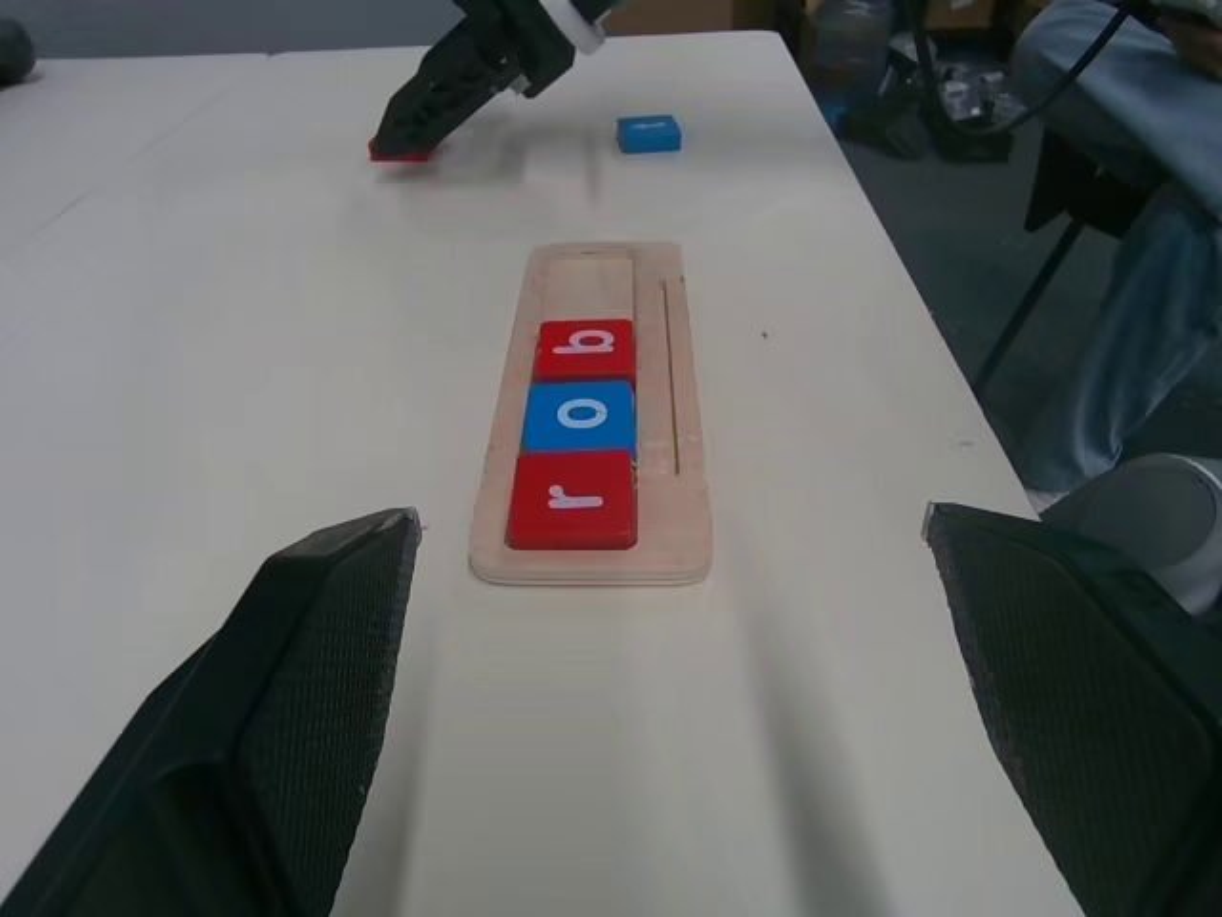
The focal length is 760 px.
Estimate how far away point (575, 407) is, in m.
0.214
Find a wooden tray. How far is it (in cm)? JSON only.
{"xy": [575, 281], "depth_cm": 27.5}
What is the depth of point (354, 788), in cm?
7.8
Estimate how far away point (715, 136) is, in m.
0.391
